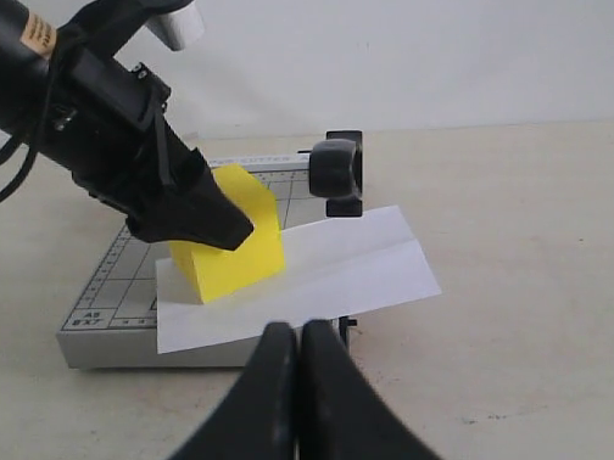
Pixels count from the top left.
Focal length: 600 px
**Question:** Depth check: is the spot at pixel (43, 236) in front of the spot at pixel (140, 76) from the camera's point of view?
**Answer:** No.

**Question:** Can you tell how far the spot at pixel (1, 223) is from the camera in centimetres? Number only.
**Answer:** 58.4

**Question:** Depth of the spot at pixel (372, 15) from the viewer in centimetres? Number only.
**Answer:** 60.2

